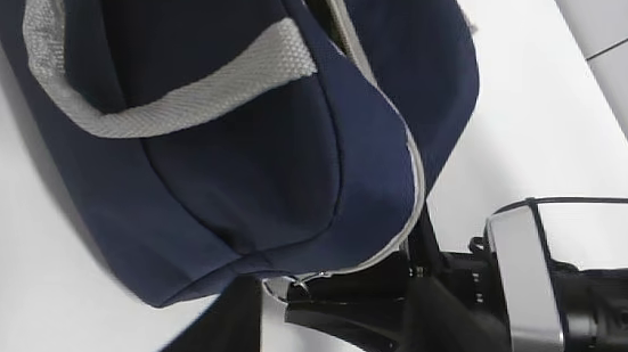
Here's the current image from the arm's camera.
Input: Is it true that the part of the bag near x=218, y=80 is anywhere but the left half of the image?
Output: No.
Input: Would turning the camera right reduce the error in centring the bag near x=218, y=80?
Output: No.
